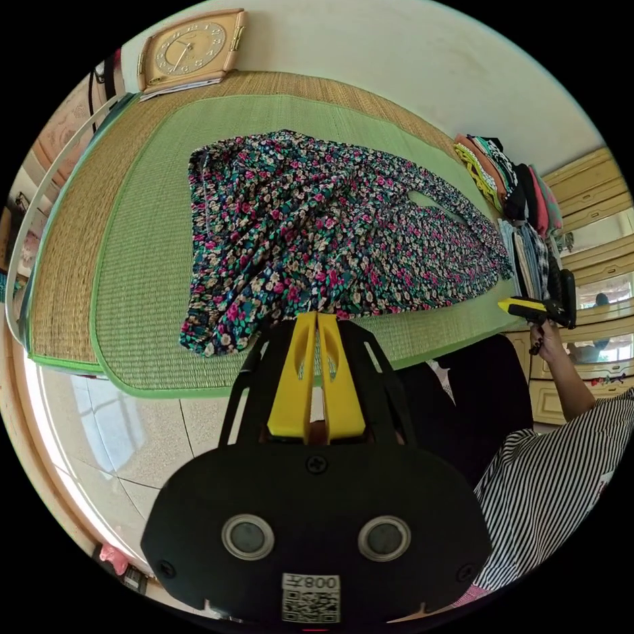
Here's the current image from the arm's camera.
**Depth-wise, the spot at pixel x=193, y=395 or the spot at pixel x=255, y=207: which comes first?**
the spot at pixel x=193, y=395

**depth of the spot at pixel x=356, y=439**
approximately 0.060 m

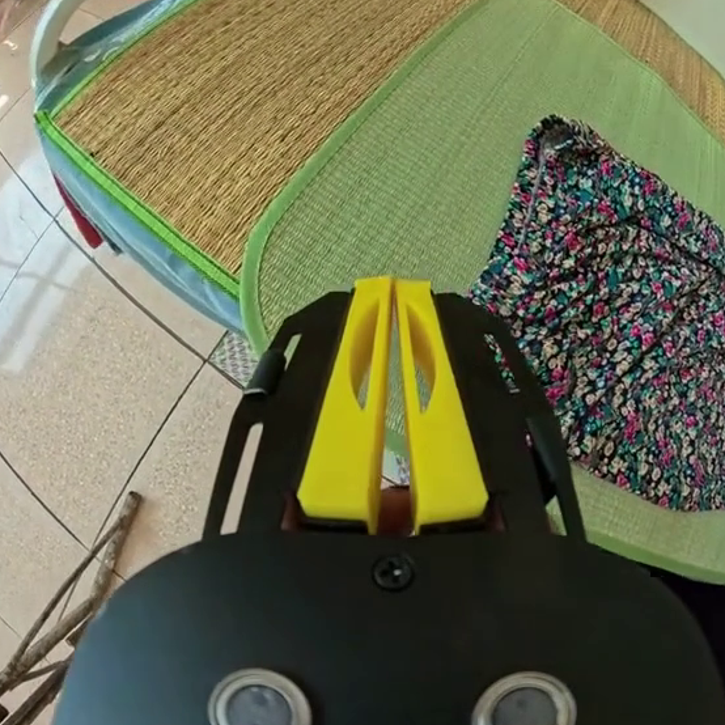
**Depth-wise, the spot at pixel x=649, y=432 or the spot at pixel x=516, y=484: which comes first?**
the spot at pixel x=516, y=484

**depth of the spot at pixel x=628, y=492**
approximately 0.354 m

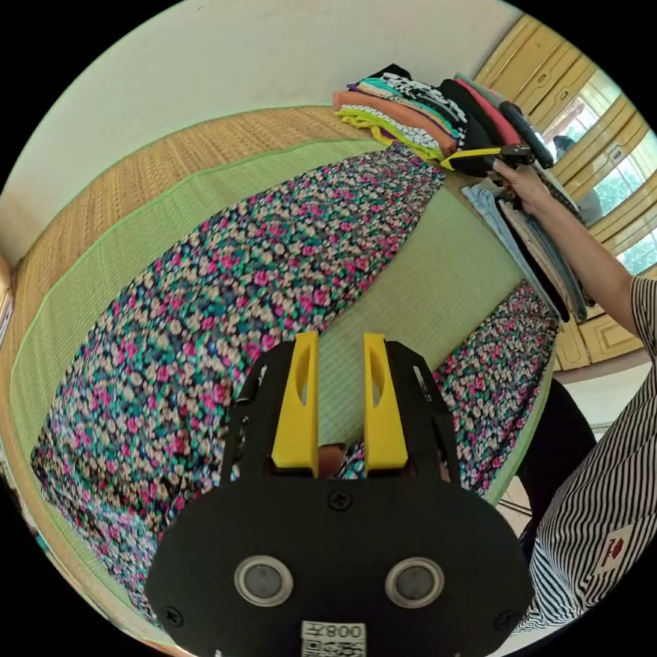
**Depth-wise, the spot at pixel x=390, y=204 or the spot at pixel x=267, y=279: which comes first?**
the spot at pixel x=267, y=279

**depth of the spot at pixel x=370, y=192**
approximately 0.350 m

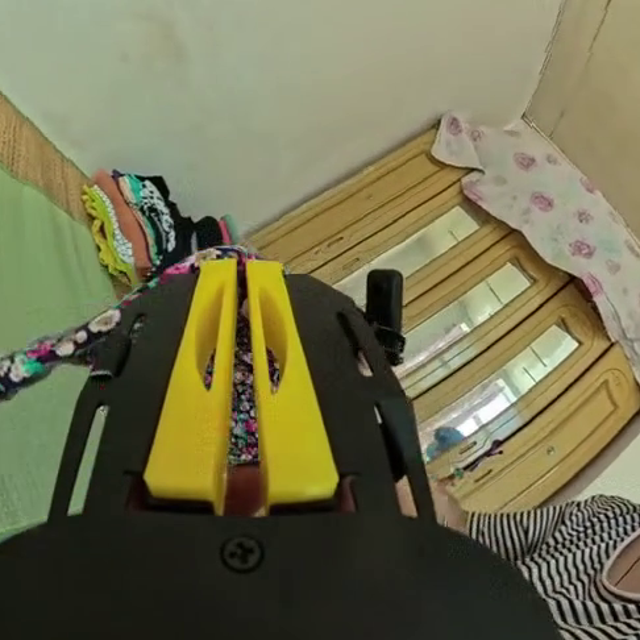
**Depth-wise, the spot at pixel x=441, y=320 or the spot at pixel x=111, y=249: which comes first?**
the spot at pixel x=111, y=249

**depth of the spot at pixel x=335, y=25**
approximately 1.104 m

